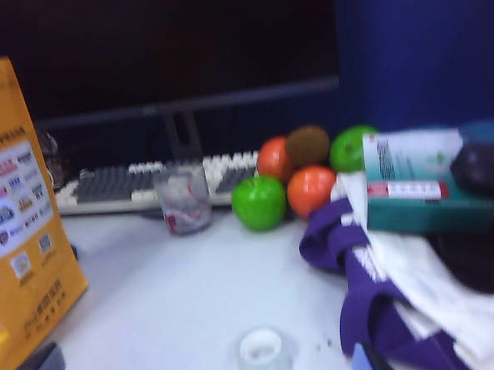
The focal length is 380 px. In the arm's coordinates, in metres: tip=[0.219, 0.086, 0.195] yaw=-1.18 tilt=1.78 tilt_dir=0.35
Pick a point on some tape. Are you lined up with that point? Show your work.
Tape: pixel (265, 359)
Spot straight below the gripper: below the picture
Offset right in the picture ≈ -0.009 m
Offset up in the picture ≈ 0.186 m
Picture right, in the arm's axes = (cos(yaw), sin(yaw)) = (cos(-1.18), sin(-1.18)) = (0.381, -0.925)
Picture up, in the arm's axes = (-sin(yaw), cos(yaw)) = (0.925, 0.381)
Move = offset right · picture right + offset up · picture up = -0.009 · (0.381, -0.925) + 0.186 · (0.925, 0.381) = (0.169, 0.079) m
Target = tip + move = (0.219, 0.086) + (0.169, 0.079) = (0.388, 0.165) m
Length of the move = √(0.169² + 0.079²) = 0.187 m
Lined up (within 0.02 m)? 0.187 ≥ 0.02, so no
